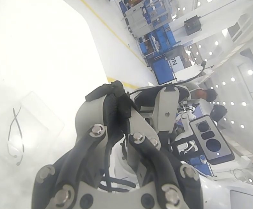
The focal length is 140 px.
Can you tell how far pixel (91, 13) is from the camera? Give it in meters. Maybe 2.486 meters.
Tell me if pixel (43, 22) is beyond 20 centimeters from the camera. yes
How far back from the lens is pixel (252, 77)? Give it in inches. Around 212.4 inches.
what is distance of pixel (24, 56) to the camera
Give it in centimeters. It's 30.2 centimeters away.
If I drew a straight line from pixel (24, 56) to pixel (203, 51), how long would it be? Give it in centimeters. Estimated: 722.3 centimeters.
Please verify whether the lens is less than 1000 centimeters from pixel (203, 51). yes
